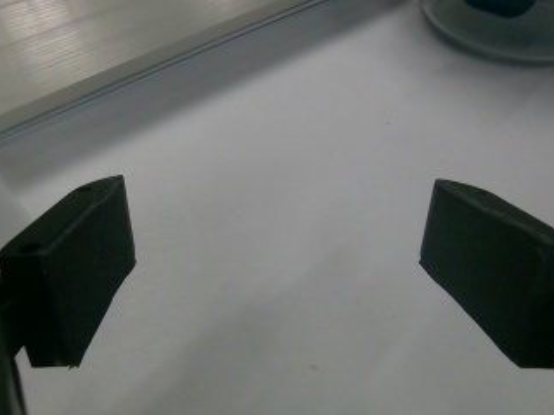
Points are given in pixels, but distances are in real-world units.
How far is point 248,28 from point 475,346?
0.234 metres

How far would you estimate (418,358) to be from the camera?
14.1cm

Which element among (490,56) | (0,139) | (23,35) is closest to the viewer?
(0,139)

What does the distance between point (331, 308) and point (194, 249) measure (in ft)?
0.206

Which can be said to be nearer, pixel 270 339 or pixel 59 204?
pixel 59 204

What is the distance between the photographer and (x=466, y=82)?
0.795 feet

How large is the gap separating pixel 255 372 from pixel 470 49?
25.4cm

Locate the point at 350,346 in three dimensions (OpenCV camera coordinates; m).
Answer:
(0.027, 0.052, 0.142)

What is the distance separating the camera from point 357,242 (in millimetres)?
169

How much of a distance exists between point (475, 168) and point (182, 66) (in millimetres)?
183

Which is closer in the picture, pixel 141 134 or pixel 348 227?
pixel 348 227

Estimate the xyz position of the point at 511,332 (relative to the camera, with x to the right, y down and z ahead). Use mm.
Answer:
(48, 26, 80)

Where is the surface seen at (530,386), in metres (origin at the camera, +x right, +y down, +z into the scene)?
(0.089, 0.063, 0.137)

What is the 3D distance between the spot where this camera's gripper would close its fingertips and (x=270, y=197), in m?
0.070

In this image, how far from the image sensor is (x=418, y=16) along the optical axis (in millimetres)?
289

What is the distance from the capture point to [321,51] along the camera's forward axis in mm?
257

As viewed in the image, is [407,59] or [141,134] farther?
[407,59]

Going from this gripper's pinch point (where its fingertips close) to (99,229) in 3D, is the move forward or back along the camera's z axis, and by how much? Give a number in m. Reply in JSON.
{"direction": "back", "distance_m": 0.028}

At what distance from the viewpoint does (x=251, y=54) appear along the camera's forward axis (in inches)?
9.90

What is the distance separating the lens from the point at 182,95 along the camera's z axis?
0.224 metres

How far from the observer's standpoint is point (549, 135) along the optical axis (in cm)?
21.6

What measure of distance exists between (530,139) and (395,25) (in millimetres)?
128

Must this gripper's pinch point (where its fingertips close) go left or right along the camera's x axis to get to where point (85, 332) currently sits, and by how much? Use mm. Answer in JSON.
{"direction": "left", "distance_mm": 43}

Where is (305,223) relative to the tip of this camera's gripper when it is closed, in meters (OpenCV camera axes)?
(0.010, 0.006, 0.062)

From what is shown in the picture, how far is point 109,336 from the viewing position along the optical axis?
13.9 cm

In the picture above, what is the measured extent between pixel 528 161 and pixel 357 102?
95 millimetres

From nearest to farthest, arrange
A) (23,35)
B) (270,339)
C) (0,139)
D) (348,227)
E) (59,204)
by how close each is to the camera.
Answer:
(59,204) → (270,339) → (348,227) → (0,139) → (23,35)
